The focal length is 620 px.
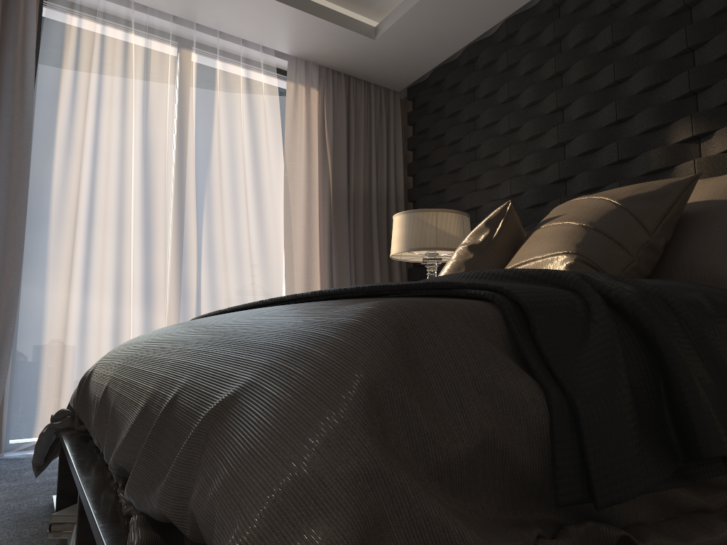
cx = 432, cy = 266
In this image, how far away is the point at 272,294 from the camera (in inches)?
159

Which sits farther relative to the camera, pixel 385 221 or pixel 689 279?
pixel 385 221

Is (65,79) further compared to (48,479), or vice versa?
(65,79)

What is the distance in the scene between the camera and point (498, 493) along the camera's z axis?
0.65 metres

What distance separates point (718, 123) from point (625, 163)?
51 cm

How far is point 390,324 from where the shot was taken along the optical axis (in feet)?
2.07

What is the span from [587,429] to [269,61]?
4.07 m

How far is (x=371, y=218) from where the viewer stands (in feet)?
14.9

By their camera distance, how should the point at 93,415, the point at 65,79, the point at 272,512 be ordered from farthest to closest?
1. the point at 65,79
2. the point at 93,415
3. the point at 272,512

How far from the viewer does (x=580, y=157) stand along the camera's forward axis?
128 inches

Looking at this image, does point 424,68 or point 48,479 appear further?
point 424,68

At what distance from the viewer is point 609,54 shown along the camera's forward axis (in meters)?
3.13

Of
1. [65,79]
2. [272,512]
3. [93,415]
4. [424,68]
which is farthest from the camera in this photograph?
[424,68]

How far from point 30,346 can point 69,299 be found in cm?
30

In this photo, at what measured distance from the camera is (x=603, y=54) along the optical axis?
315 cm

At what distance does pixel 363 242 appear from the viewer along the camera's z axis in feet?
14.7

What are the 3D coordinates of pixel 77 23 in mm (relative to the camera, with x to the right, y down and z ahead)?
(-1951, -1334, 3433)

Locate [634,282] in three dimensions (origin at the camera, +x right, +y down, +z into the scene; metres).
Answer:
(0.30, 0.02, 0.93)

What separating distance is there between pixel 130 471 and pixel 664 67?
2.68m

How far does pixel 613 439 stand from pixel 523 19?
3473 mm

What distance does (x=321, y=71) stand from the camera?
4.44 meters

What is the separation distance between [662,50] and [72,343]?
130 inches

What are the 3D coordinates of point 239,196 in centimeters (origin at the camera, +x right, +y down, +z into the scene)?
(-121, -44, 393)
